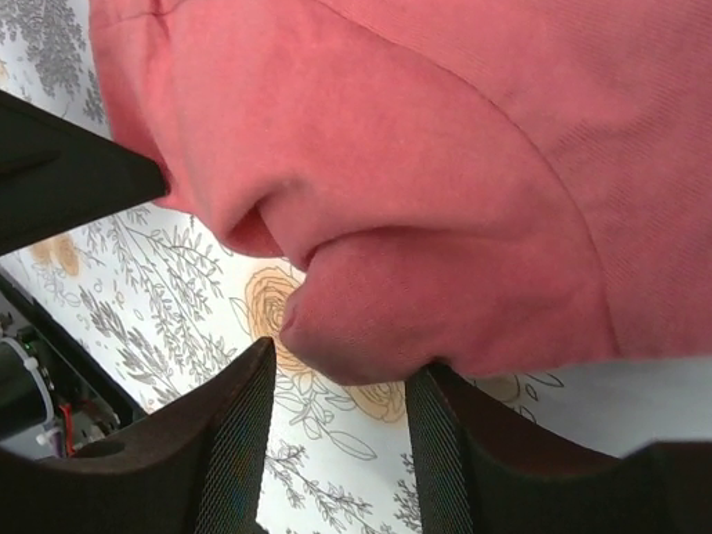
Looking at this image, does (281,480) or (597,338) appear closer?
(597,338)

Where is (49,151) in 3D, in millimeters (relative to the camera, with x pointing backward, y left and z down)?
(-168, 97, -36)

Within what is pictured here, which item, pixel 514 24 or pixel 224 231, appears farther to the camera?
pixel 224 231

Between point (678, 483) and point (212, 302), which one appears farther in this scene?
point (212, 302)

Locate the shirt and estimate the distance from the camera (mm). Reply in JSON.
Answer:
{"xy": [426, 289], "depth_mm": 118}

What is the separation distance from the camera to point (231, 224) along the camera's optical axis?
14.6 cm

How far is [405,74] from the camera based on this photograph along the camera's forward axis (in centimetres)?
11.8

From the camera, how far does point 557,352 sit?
0.119 meters

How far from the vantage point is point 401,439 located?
16.9 cm

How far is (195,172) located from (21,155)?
0.059 meters

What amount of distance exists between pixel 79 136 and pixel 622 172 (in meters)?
0.157

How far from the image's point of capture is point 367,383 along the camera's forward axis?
13.7cm

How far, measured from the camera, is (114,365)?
0.299 m

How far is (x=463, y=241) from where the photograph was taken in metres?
0.116

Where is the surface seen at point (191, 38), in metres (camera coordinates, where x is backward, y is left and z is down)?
(-0.154, 0.047, -0.065)

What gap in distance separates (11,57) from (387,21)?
240 millimetres

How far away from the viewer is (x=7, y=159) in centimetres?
16.2

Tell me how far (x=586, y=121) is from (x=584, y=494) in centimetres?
8.0
